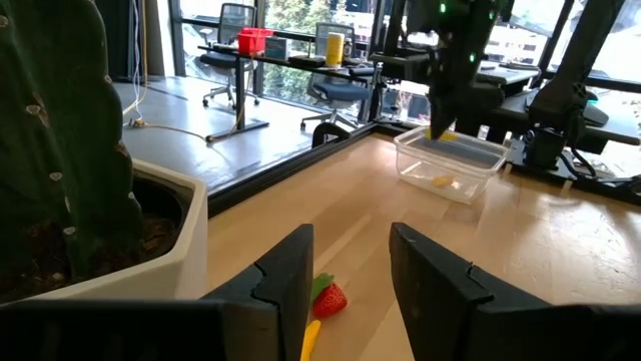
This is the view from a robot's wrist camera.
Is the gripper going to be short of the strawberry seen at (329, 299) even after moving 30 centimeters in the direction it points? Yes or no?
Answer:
no
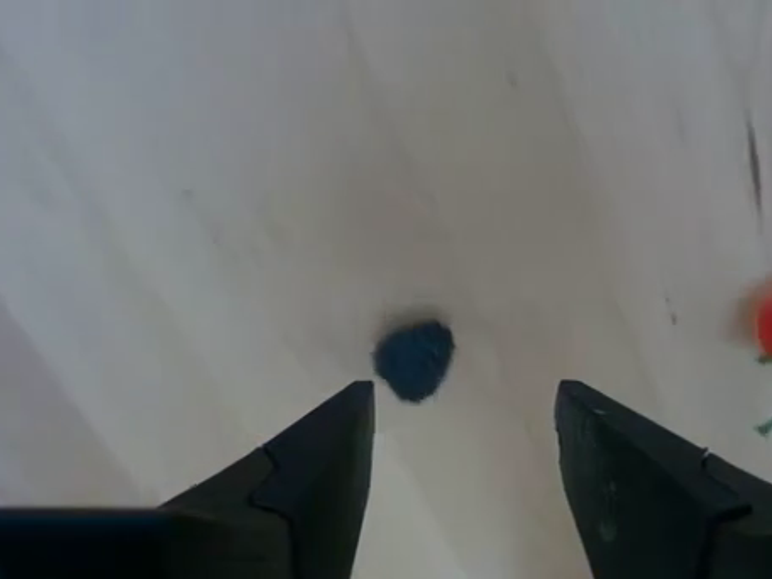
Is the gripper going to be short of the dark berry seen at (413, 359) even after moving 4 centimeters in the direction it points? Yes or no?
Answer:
yes
